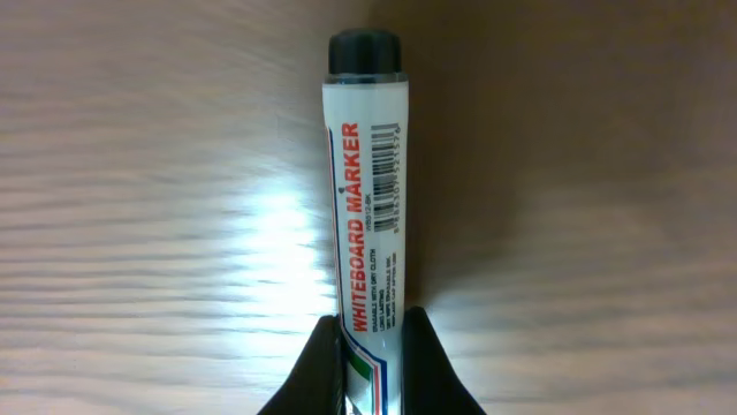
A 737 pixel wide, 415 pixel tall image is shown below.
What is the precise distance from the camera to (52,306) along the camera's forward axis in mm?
120

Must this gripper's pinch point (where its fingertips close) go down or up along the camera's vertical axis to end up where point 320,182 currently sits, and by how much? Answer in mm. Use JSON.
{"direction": "up", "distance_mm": 41}

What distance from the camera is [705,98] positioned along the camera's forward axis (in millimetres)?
80

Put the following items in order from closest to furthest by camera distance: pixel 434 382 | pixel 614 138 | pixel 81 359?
pixel 434 382 < pixel 614 138 < pixel 81 359

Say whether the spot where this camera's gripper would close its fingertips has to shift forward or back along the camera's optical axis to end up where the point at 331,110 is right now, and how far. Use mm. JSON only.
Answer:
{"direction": "back", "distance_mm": 26}

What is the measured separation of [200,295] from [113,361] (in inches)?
1.82

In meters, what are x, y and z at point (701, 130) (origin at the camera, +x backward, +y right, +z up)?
(-0.082, 0.074, 0.017)

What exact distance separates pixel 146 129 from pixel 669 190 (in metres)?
0.13

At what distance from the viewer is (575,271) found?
96 mm

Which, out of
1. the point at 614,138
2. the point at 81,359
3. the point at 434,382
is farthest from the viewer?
the point at 81,359

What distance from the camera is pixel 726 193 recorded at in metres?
0.09

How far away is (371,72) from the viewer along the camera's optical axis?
0.07 metres

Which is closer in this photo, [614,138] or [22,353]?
[614,138]

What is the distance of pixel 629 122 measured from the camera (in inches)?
3.25

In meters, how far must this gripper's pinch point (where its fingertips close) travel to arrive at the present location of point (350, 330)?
0.02

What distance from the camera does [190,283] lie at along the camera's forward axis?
0.11m

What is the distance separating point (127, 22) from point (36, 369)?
0.12 metres

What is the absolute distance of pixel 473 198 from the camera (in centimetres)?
9.2

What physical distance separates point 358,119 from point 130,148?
0.07m

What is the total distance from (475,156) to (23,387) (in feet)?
0.57

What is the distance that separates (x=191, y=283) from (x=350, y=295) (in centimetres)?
5.9

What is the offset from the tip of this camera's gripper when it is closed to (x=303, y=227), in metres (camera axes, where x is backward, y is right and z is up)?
(-0.006, -0.016, 0.029)

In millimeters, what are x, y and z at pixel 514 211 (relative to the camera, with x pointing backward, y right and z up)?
(-93, 37, -1)

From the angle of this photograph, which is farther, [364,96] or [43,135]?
[43,135]

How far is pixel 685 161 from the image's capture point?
0.276 ft

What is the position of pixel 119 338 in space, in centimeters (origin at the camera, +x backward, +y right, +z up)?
(-12.1, -8.1, -4.3)

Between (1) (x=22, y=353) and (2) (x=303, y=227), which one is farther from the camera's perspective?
(1) (x=22, y=353)
